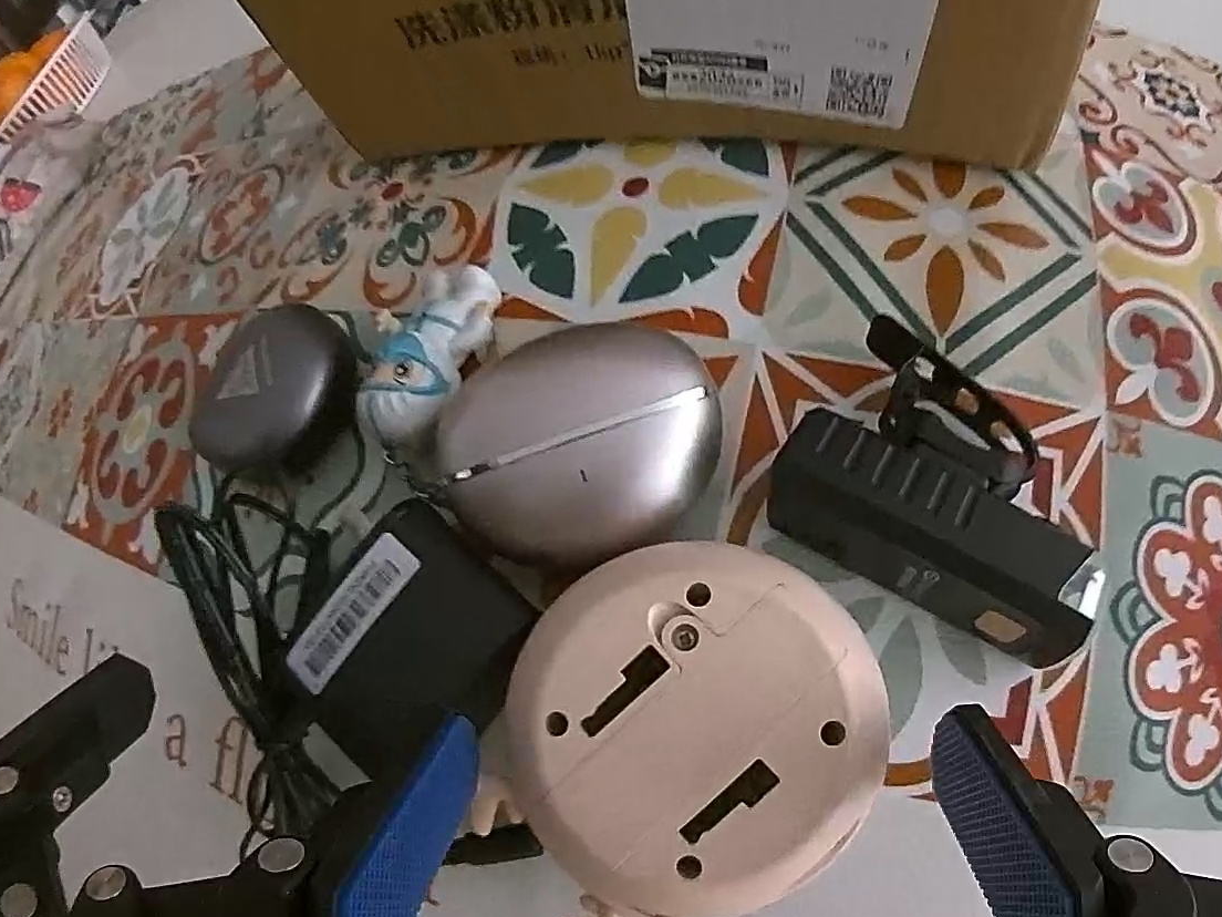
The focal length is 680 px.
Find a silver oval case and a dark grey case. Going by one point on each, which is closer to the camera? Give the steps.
Silver oval case: pixel (584, 457), depth ≈ 13.5 cm
Dark grey case: pixel (275, 402), depth ≈ 15.6 cm
Depths: 13.5 < 15.6
Closer to the camera: silver oval case
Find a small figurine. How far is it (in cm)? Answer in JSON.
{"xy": [424, 358], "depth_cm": 15.5}
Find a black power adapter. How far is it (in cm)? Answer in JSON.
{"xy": [407, 624], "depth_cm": 13.2}
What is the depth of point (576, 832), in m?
0.110
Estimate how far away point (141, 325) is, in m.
0.218
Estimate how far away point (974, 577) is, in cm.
12.2
